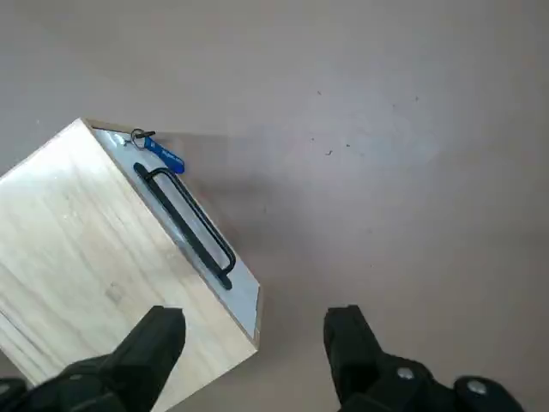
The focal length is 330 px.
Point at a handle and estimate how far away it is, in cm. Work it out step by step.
Location: (147, 176)
Edge pixels: (179, 228), (202, 211)
Apparent size = sqrt((202 - 179)^2 + (228 - 211)^2) = 29 px
Real size: about 3.7 cm
Distance = focal length * real size / apparent size = 330 * 3.7 / 29 = 42.1 cm
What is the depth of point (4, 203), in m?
0.38
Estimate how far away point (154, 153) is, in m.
0.48
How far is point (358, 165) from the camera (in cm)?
58.1
